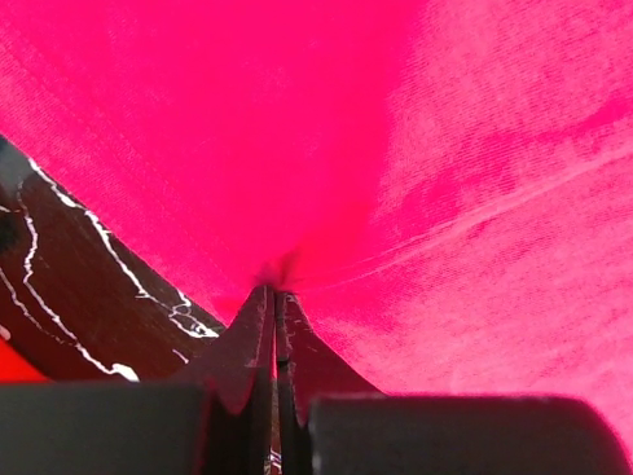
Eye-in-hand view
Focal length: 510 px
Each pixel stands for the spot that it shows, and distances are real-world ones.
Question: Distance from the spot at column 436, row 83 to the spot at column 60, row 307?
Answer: about 15.6 cm

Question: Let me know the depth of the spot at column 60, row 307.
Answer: about 18.6 cm

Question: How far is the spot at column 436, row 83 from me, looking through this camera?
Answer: about 11.0 cm

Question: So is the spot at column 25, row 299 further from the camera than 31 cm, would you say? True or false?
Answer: false

